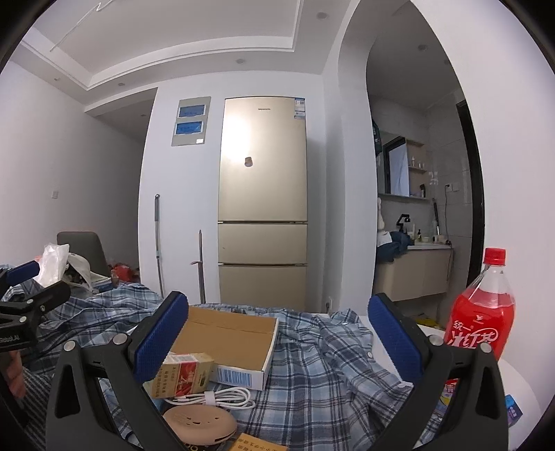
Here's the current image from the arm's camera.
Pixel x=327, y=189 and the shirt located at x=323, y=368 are 158 cm apart.
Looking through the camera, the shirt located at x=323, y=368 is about 28 cm away.
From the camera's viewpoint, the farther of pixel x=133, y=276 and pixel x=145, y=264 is pixel x=133, y=276.
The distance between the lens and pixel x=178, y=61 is 139 cm.
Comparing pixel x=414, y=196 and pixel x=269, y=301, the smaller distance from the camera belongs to pixel x=269, y=301.
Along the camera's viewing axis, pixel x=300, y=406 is 21 cm out.
